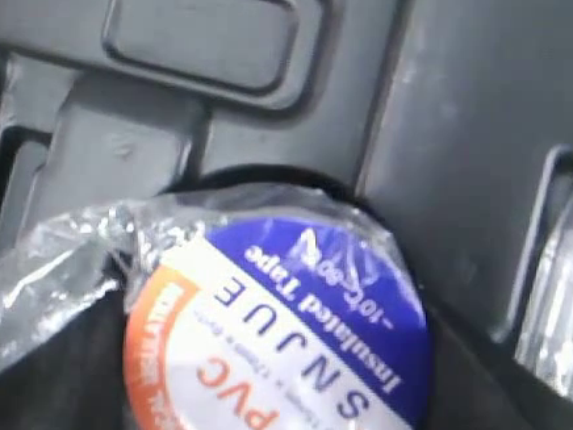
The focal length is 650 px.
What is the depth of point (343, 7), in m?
0.119
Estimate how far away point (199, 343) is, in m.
0.092
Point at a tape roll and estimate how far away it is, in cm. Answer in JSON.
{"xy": [279, 371], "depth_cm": 9.1}
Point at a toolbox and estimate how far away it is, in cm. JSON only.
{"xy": [208, 16], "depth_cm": 12.5}
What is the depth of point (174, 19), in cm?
12.6
